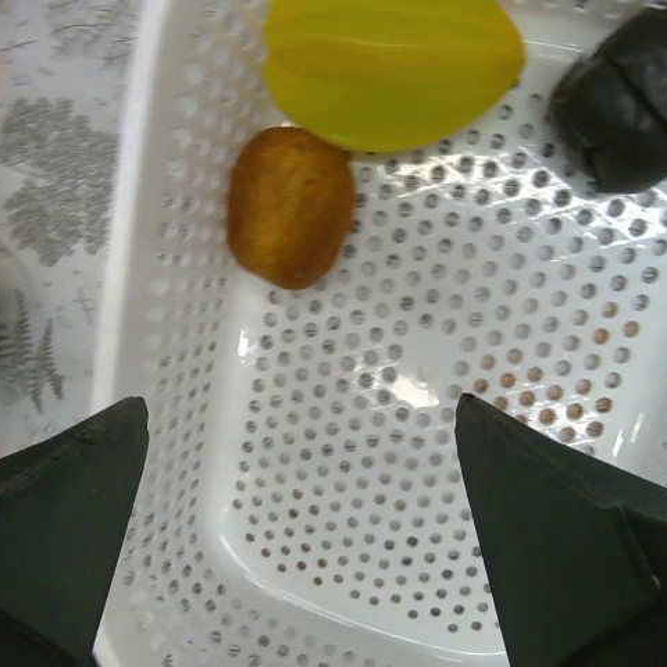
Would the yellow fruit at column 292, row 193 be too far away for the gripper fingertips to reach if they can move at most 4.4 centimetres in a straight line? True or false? true
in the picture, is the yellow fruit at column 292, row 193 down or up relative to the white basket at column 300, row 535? up
